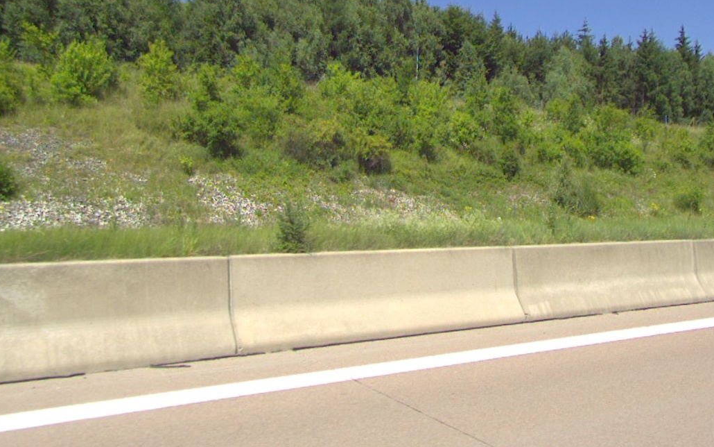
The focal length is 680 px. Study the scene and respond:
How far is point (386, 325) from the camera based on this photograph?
683cm

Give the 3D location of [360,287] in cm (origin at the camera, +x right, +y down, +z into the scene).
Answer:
(3, 61, 690)

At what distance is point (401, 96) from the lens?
179 feet

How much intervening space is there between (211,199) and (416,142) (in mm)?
16129

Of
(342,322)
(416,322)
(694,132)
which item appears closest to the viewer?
(342,322)

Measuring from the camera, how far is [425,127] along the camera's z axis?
42782 millimetres

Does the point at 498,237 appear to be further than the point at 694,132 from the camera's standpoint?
No

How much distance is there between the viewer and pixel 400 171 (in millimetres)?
40575

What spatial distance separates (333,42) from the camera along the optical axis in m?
69.3

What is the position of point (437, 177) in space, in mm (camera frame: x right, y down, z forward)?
(4842, -2726, 41555)

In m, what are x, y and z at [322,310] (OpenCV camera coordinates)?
(-0.33, 0.80, 6.61)

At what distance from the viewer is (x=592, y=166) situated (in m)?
51.5

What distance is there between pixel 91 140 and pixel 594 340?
104 ft

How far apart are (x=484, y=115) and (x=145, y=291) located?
50.7 metres

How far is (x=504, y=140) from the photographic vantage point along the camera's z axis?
149ft

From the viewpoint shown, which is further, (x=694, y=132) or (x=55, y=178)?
(x=694, y=132)

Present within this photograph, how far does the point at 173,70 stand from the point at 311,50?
85.0 ft

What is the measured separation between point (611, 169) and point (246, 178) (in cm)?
3013

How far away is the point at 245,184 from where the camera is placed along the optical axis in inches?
1331

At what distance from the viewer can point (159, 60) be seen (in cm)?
4201

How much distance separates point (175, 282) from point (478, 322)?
10.8 feet

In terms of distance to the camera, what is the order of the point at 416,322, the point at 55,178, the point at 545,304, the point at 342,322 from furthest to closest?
the point at 55,178 > the point at 545,304 > the point at 416,322 > the point at 342,322
